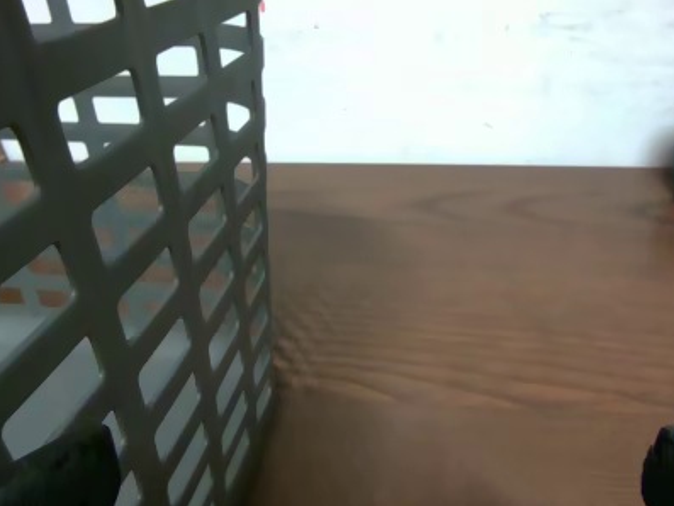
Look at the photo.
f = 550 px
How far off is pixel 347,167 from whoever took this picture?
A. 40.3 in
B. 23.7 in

B.

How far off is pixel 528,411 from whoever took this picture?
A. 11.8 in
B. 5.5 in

A.

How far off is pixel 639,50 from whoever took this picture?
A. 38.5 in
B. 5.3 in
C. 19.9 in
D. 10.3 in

C.

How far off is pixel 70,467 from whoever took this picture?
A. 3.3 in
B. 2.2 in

A.

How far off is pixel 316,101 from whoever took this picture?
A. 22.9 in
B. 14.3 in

A.

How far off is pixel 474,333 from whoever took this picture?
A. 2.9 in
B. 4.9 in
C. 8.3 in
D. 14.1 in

D.

